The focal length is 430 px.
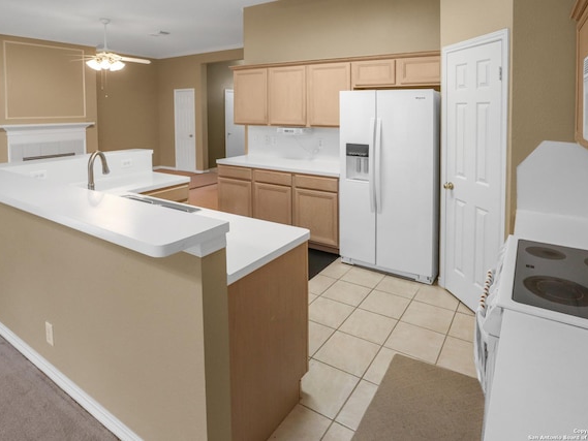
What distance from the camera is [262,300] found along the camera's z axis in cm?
185

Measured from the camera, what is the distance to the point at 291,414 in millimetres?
2141

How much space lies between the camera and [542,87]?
2.61m

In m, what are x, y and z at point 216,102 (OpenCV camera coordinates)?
(-1.81, -2.75, 9.90)

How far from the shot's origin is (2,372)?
2403 mm

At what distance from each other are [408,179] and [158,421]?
110 inches

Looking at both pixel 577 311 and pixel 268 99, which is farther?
pixel 268 99

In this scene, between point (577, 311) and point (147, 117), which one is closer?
point (577, 311)

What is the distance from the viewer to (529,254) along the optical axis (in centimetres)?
178

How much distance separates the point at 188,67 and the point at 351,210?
6900 millimetres

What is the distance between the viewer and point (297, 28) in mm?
5240

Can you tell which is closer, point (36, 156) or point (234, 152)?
point (36, 156)

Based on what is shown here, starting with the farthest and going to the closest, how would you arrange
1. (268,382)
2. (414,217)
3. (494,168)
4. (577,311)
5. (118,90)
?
(118,90) > (414,217) > (494,168) > (268,382) > (577,311)

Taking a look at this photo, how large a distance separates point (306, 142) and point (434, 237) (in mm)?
2272

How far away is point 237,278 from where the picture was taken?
5.39 feet

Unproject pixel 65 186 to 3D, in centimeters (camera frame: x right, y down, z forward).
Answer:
(-121, -18, 222)

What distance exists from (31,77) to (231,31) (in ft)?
11.9

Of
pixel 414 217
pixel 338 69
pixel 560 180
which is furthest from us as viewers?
pixel 338 69

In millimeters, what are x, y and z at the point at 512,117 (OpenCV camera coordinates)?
(1375, -652, 2712)

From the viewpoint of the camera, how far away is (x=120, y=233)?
54.2 inches

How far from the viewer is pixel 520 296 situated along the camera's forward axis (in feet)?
4.52

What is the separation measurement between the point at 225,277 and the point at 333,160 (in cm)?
380

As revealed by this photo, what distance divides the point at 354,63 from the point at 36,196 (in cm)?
349
